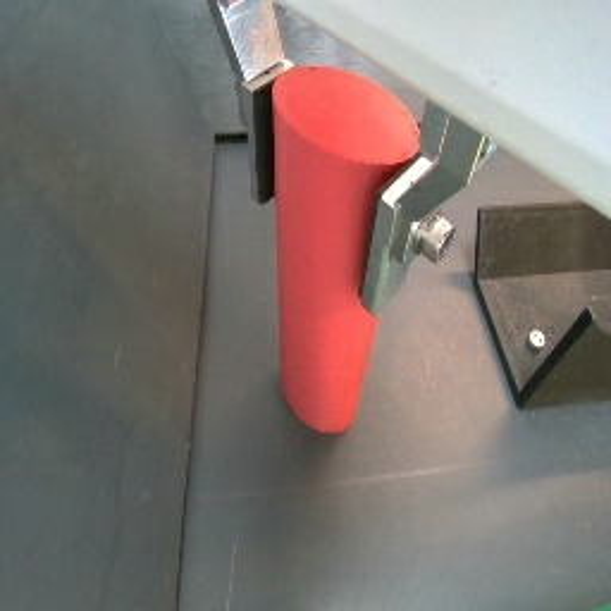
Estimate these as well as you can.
### Where along the depth axis is the point at (x=99, y=445), counting from the camera in mm? Tell me briefly.
Close to 177 mm.

### Figure out whether the point at (x=483, y=196) or the point at (x=46, y=585) is nearer the camera. Answer in a sentence.
The point at (x=46, y=585) is closest.

### depth check: the point at (x=585, y=366) vs the point at (x=182, y=134), which is farther
Answer in a sentence.
The more distant is the point at (x=182, y=134).

### Compute the depth of the point at (x=44, y=94) in camera coordinates. Measure in mm. Answer in a sentence.
The camera is 217 mm from the point at (x=44, y=94).

### Please tell me the depth of the point at (x=165, y=270) as seen from the camera. Measure in mm. Answer in a sentence.
The depth is 247 mm.

